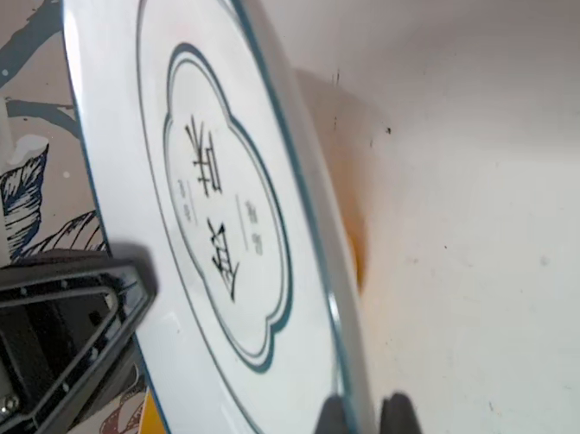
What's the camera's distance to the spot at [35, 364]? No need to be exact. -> Depth: 0.24 m.
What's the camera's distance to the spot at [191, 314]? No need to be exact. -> Depth: 0.19 m.
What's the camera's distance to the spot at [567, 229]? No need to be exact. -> Depth: 0.25 m.
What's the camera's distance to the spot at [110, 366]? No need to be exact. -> Depth: 0.24 m.
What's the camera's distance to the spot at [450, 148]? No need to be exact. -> Depth: 0.33 m.
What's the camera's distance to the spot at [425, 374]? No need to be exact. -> Depth: 0.34 m.
